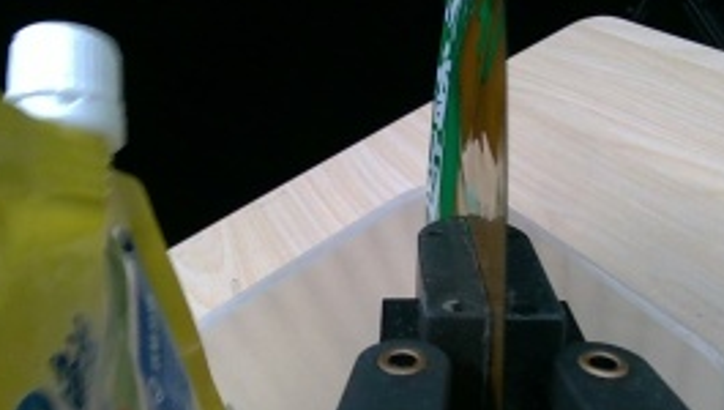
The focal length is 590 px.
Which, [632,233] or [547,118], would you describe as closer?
[632,233]

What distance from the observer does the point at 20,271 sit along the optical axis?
9.6 centimetres

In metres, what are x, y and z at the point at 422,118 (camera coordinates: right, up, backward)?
(0.045, 0.062, -0.431)

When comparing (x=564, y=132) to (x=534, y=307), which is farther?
(x=564, y=132)

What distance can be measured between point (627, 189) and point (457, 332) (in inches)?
10.65

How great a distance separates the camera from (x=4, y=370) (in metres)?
0.089

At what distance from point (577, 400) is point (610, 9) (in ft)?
4.252

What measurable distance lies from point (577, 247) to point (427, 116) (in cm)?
17.2

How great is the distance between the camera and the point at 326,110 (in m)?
0.845

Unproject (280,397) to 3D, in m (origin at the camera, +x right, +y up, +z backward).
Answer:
(-0.031, -0.075, -0.230)

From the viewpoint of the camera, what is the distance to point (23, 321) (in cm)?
9.4

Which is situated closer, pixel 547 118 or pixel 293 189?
pixel 547 118

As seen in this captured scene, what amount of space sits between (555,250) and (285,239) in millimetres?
219

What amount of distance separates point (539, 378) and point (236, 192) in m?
0.797

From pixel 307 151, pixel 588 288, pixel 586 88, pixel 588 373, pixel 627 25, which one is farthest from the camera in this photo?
pixel 307 151

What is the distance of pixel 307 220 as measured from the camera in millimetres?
382

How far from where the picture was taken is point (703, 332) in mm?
238

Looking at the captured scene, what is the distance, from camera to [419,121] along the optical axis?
42.7cm

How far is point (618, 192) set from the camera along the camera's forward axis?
313 millimetres

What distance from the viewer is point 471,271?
91 millimetres

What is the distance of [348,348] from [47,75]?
0.154 metres

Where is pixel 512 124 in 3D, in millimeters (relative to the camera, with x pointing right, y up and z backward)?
(101, 54, -392)

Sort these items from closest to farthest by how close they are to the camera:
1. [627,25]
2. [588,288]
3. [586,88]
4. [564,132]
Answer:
[588,288], [564,132], [586,88], [627,25]
